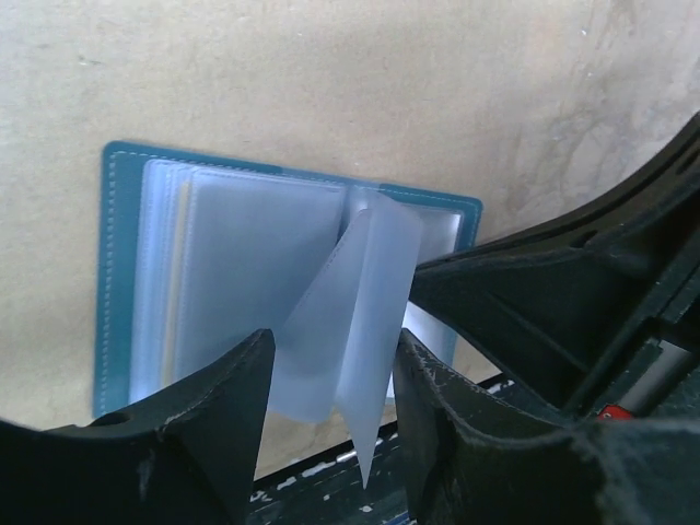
Operator: How far away from the viewer does point column 263, row 195 sit?
[A] 15 cm [B] 27 cm
Robot: A
Operator: Tell me how far into the scene point column 663, row 66 sits, measured from the camera.
[A] 49 cm [B] 23 cm [C] 229 cm [D] 106 cm
Robot: B
Operator: Can you measure point column 263, row 195 to point column 505, row 333?
[A] 22 cm [B] 10 cm
Robot: B
Operator: Of point column 411, row 158 and point column 490, row 290, which lies nearer to the camera?
[A] point column 490, row 290 [B] point column 411, row 158
Robot: A
Operator: Which of the two, point column 176, row 35 or point column 333, row 253, is further from the camera?
[A] point column 176, row 35 [B] point column 333, row 253
Robot: B
Operator: So how far away from us is point column 505, row 333 in this picture?
[A] 16 cm [B] 8 cm
Robot: A
Operator: how far point column 333, row 253 from point column 490, row 290
[A] 13 cm [B] 3 cm [C] 1 cm [D] 6 cm
Robot: D
Operator: Distance from point column 176, row 35 to point column 411, row 158?
[A] 10 cm [B] 33 cm [C] 22 cm [D] 15 cm
Robot: A
